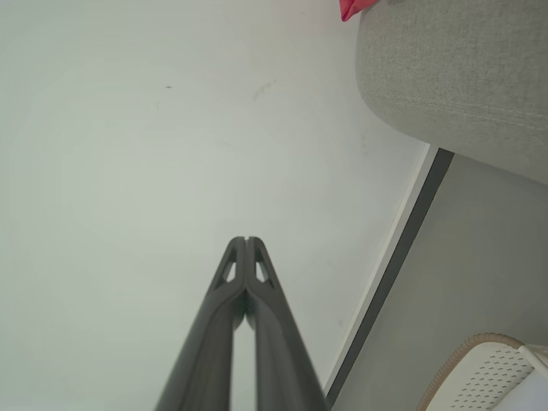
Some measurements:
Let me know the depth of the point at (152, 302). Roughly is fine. 26 inches
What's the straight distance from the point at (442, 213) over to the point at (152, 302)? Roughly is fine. 28 inches
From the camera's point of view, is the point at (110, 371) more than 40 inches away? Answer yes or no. No
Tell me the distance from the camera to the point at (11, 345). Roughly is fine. 25 inches
